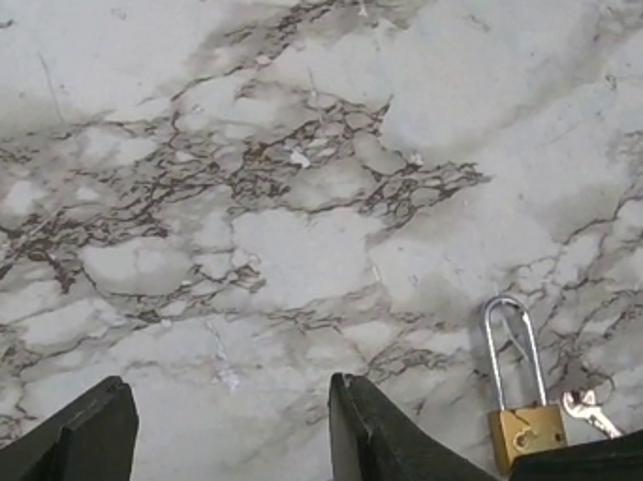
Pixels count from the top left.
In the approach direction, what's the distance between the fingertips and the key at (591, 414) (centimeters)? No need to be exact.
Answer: 8 cm
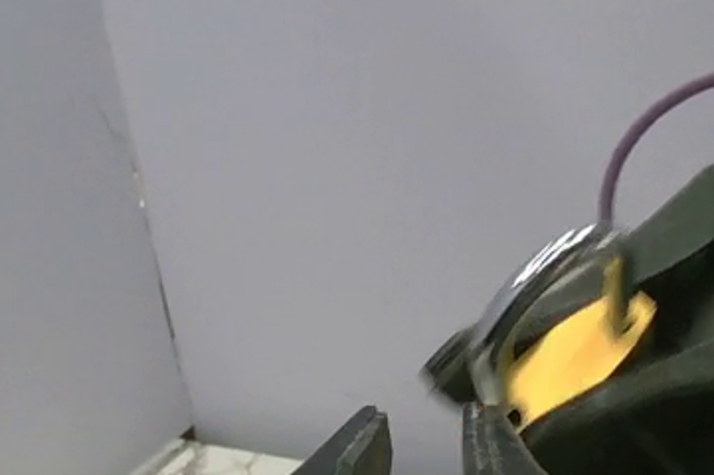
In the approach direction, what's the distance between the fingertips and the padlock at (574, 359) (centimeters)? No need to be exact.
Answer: 2 cm
